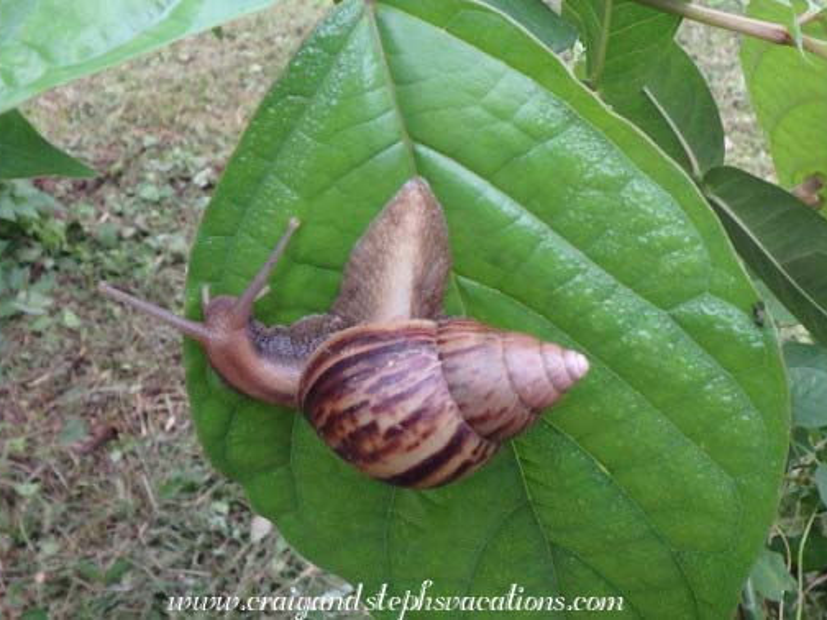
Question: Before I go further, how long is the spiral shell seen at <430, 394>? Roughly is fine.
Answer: About 72 millimetres, I think.

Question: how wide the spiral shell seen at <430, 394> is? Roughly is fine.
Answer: About 41 millimetres across.

